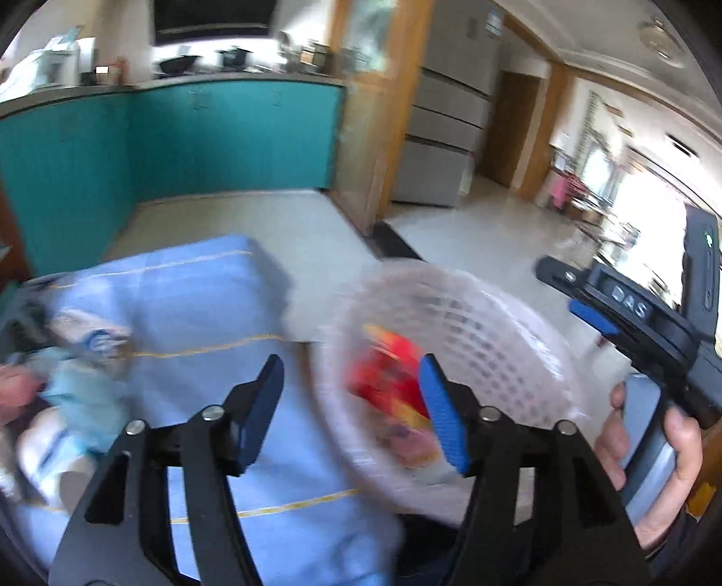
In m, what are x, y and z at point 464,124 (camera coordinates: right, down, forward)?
(0.748, -1.188, 1.617)

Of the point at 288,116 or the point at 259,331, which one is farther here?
the point at 288,116

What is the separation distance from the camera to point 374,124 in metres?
1.16

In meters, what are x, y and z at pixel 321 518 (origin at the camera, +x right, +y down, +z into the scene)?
(-0.023, 0.146, 0.135)

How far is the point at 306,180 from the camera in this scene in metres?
1.68

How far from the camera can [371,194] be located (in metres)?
1.28

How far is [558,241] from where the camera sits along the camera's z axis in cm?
226.1

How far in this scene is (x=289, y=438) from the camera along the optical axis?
0.587 ft

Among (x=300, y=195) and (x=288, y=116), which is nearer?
(x=288, y=116)

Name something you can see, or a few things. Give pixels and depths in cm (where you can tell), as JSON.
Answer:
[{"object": "red wrapper", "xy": [389, 375]}, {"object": "light blue cloth", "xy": [203, 293], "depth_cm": 27.9}, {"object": "crumpled blue-and-white wrapper", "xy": [89, 348]}]

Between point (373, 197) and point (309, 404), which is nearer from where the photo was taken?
point (309, 404)

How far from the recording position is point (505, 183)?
148.01 inches

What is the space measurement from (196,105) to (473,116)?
1807mm

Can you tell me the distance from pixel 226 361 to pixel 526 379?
0.32m

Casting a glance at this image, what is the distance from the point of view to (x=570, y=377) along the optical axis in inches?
8.89

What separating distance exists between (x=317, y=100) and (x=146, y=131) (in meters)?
1.03

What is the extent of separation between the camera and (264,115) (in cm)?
129.8

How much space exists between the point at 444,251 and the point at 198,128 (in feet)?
5.16
